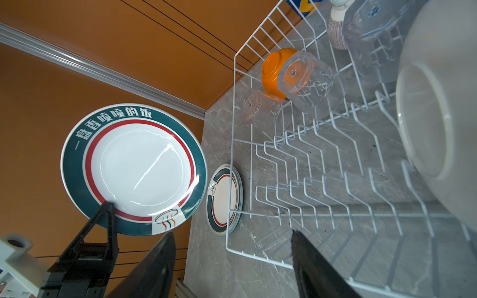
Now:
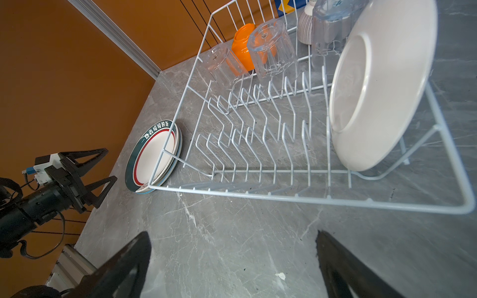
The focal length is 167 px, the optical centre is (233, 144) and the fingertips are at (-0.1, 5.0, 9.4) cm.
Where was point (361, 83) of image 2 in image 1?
[441, 122]
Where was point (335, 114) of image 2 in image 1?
[414, 149]
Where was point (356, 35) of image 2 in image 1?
[412, 65]
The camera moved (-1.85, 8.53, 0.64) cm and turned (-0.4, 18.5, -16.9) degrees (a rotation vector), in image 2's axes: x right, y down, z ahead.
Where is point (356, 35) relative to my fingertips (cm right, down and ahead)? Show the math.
In image 1: (412, 65)
Lens distortion: small
Corrected for the turn = (412, 65) rotated by (0.4, -18.5, 16.9) degrees = (335, 118)
Disparity in y = 118 − 35 = 83 px
Pixels from centre = 118 − 144 = -26 px
Depth = (focal length × move down − pixels from centre × move ahead) / disparity = (167 × 8.53 − (-26) × 0.64) / 83 = (1424.51 − (-16.64)) / 83 = 1441.15 / 83 = 17.4 cm
Right of the camera ≈ 13.0 cm
Down from the camera ≈ -10.7 cm
Offset = (right, down, depth) − fingertips = (13.0, -10.7, 17.4) − (-0.1, 5.0, 9.4) = (13.1, -15.7, 8.0) cm
If I closed now, would that point be between the fingertips? no
